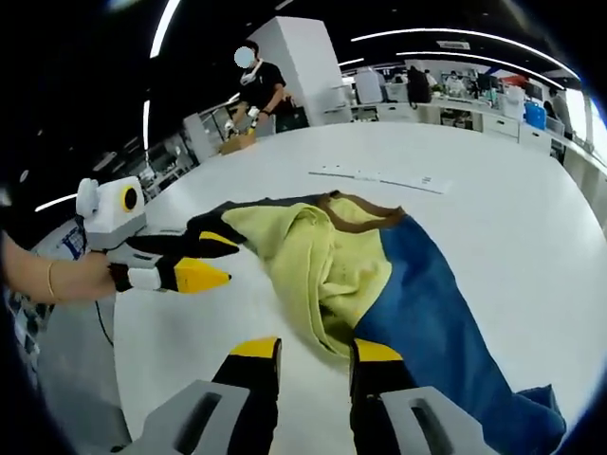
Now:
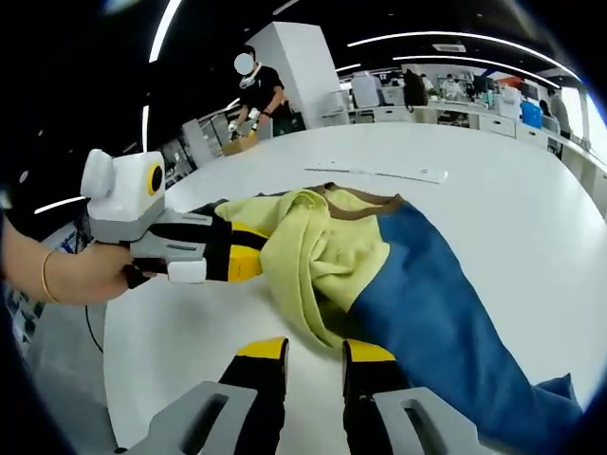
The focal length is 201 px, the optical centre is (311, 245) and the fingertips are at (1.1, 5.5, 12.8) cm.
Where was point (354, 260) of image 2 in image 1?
[359, 279]
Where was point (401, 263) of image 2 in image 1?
[401, 279]
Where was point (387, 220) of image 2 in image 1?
[389, 234]
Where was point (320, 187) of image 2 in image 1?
[325, 195]
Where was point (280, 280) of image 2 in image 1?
[289, 296]
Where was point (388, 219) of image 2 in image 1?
[390, 233]
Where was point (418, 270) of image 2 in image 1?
[417, 287]
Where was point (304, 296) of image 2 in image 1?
[313, 314]
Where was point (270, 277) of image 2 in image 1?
[280, 291]
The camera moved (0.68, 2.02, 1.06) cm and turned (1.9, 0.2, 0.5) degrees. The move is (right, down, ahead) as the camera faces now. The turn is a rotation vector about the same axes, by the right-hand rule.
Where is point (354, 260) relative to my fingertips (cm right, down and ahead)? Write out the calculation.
Same point in image 1: (359, 279)
Lens distortion: small
Without the rotation = (359, 279) rotated by (-1.9, -0.2, -0.5) degrees = (359, 285)
Shift in y = 285 - 260 = 25 px
Pixels from centre = 285 - 245 = 40 px
Depth = (focal length · move down - pixels from centre · move ahead) / shift = (201 · 2.02 - 40 · 1.06) / 25 = (406.02 - 42.4) / 25 = 363.62 / 25 = 14.5 cm
Right of the camera = (x - centre x) · depth / focal length = (354 - 311) · 14.5 / 201 = 3.1 cm
Down from the camera = (y - centre y) · depth / focal length = (260 - 245) · 14.5 / 201 = 1.1 cm
From the fingertips = (right, down, depth) - fingertips = (3.1, 1.1, 14.5) - (1.1, 5.5, 12.8) = (2.0, -4.4, 1.7) cm
Between the fingers? no
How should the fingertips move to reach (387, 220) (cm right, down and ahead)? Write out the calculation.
Same point in image 1: (389, 234)
Lens distortion: small
Without the rotation = (389, 234) rotated by (-1.9, -0.2, -0.5) degrees = (388, 240)
Shift in y = 240 - 220 = 20 px
Pixels from centre = 240 - 245 = -5 px
Depth = (focal length · move down - pixels from centre · move ahead) / shift = (201 · 2.02 - (-5) · 1.06) / 20 = (406.02 - (-5.3)) / 20 = 411.32 / 20 = 20.6 cm
Right of the camera ≈ 8.2 cm
Down from the camera ≈ -2.8 cm
From the fingertips = (right, down, depth) - fingertips = (8.2, -2.8, 20.6) - (1.1, 5.5, 12.8) = (7.1, -8.3, 7.8) cm
Between the fingers? no
